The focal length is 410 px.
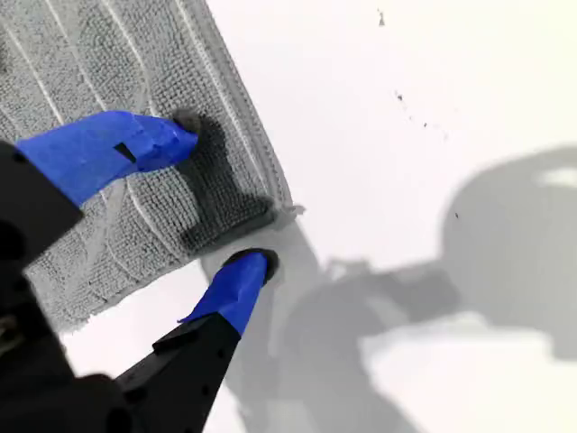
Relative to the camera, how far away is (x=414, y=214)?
130 mm

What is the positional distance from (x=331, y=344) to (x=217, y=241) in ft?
0.196

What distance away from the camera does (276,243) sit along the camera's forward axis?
0.156m

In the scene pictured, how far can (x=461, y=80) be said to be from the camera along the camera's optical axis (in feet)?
0.381

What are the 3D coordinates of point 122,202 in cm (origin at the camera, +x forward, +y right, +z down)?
(17.2, -7.2, -0.6)

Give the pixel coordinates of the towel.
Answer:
(89, 73)

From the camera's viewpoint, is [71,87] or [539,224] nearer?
[539,224]

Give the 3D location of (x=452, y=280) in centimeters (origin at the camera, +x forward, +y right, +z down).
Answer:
(13.0, 5.1, 2.1)

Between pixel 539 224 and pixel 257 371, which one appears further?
pixel 257 371

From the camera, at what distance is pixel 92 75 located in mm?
169

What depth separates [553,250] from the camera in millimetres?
115

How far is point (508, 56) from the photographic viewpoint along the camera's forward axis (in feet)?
0.361

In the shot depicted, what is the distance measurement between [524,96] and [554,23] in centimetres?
1.9

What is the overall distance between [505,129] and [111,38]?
0.146 meters

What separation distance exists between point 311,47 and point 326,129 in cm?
2.7

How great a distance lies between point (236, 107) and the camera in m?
0.149

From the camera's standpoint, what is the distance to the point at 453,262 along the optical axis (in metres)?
0.129

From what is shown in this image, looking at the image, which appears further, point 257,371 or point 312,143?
point 257,371
